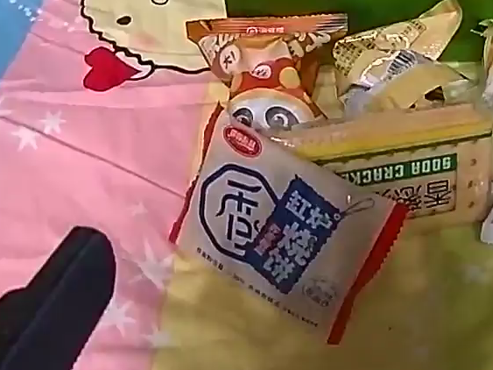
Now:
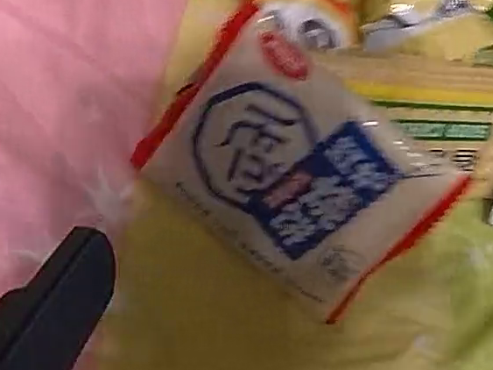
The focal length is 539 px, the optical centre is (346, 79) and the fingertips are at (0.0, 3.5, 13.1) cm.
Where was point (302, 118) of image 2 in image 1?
[263, 183]
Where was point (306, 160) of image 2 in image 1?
[273, 215]
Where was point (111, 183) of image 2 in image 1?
[156, 256]
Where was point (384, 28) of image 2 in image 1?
[355, 95]
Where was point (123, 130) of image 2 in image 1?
[161, 216]
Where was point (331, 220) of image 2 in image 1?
[302, 257]
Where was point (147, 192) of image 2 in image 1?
[180, 258]
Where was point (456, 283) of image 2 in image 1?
[451, 298]
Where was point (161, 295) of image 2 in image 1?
[192, 331]
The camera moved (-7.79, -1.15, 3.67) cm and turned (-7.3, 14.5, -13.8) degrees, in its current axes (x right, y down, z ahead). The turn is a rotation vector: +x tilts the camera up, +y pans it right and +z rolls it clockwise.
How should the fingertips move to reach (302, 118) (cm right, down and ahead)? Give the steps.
In image 1: (263, 183)
Lens distortion: small
Without the rotation = (263, 183) rotated by (7.3, -14.5, 13.8) degrees = (102, 78)
Parallax in x = 102 − 302 = -200 px
Pixels from centre = 102 − 346 = -244 px
Depth = (focal length × move right − pixels from centre × move ahead) / parallax = (539 × (-7.79) − (-244) × 3.67) / (-200) = (-4198.81 − (-895.48)) / (-200) = -3303.33 / (-200) = 16.5 cm
Right of the camera = (x − centre x) × depth / focal length = (302 − 346) × 16.5 / 539 = -1.3 cm
Down from the camera = (y − centre y) × depth / focal length = (118 − 79) × 16.5 / 539 = 1.2 cm
Offset = (right, down, depth) − fingertips = (-1.3, 1.2, 16.5) − (0.0, 3.5, 13.1) = (-1.3, -2.3, 3.4) cm
Is that point where the fingertips would close? no
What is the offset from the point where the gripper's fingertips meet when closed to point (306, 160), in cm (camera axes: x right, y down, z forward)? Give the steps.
In image 1: (273, 215)
Lens distortion: small
Without the rotation = (273, 215) rotated by (7.3, -14.5, 13.8) degrees = (106, 112)
Parallax in x = 106 − 306 = -200 px
Pixels from centre = 106 − 346 = -240 px
Depth = (focal length × move right − pixels from centre × move ahead) / parallax = (539 × (-7.79) − (-240) × 3.67) / (-200) = (-4198.81 − (-880.8)) / (-200) = -3318.01 / (-200) = 16.6 cm
Right of the camera = (x − centre x) × depth / focal length = (306 − 346) × 16.6 / 539 = -1.2 cm
Down from the camera = (y − centre y) × depth / focal length = (160 − 79) × 16.6 / 539 = 2.5 cm
Offset = (right, down, depth) − fingertips = (-1.2, 2.5, 16.6) − (0.0, 3.5, 13.1) = (-1.2, -1.0, 3.5) cm
Is that point where the fingertips would close? no
